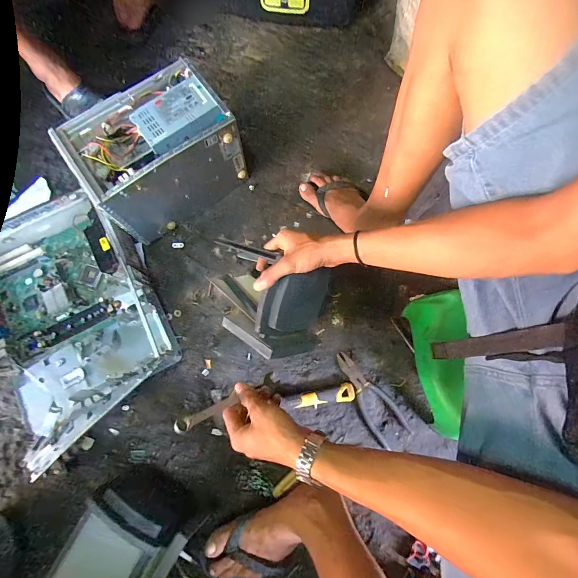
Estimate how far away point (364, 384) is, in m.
0.638
